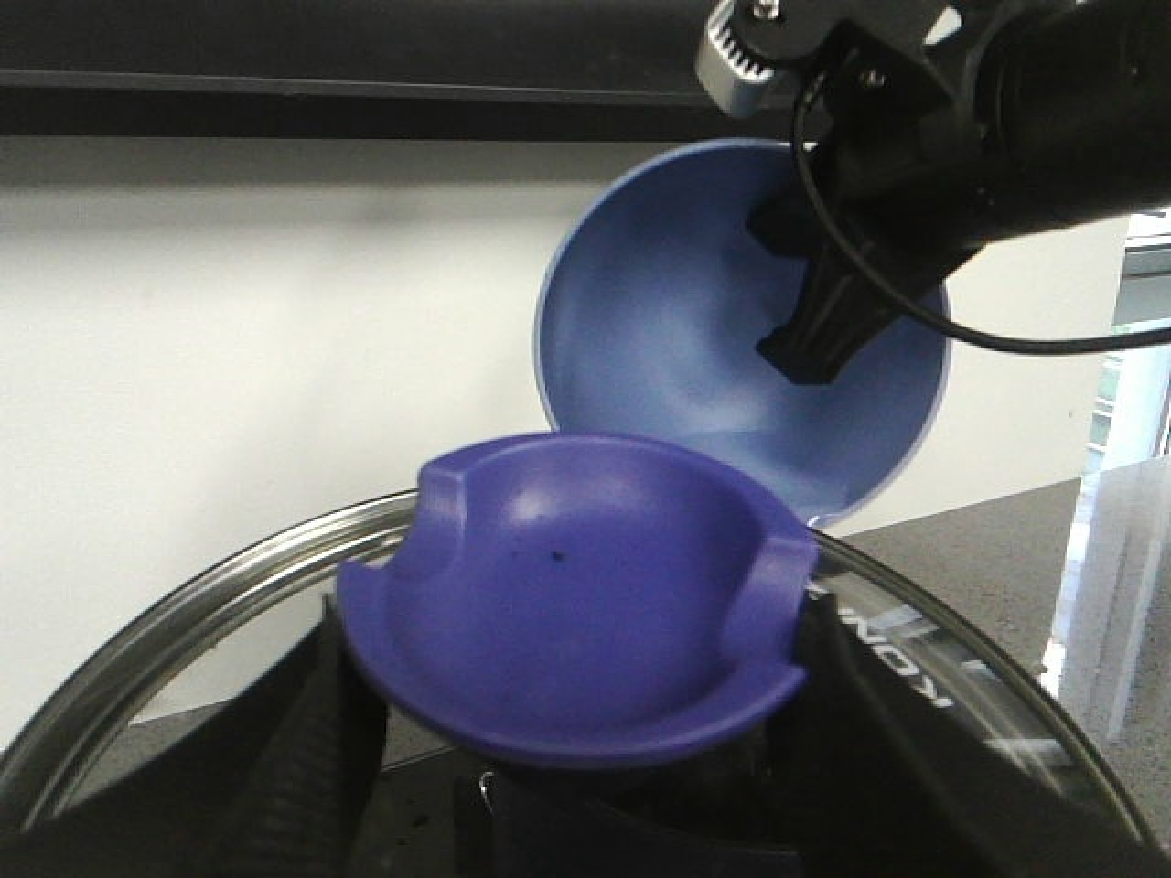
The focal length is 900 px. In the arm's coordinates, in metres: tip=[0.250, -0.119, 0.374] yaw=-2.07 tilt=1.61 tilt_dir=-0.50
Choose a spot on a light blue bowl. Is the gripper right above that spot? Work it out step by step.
Light blue bowl: pixel (705, 339)
Going straight down, the gripper lands at: (583, 659)
Offset right in the image ≈ 0.048 m
Offset up in the image ≈ 0.230 m
Image right, in the arm's axes = (cos(yaw), sin(yaw)) = (cos(-2.07), sin(-2.07)) = (-0.479, -0.878)
Image up, in the arm's axes = (-sin(yaw), cos(yaw)) = (0.878, -0.479)
Move = offset right * image right + offset up * image up = 0.048 * (-0.479, -0.878) + 0.230 * (0.878, -0.479) = (0.179, -0.152) m
Goal = tip + move = (0.250, -0.119) + (0.179, -0.152) = (0.429, -0.271) m
Distance to move = sqrt(0.179^2 + (-0.152)^2) = 0.235 m
Lined up (within 0.02 m)? 0.235 >= 0.02, so no
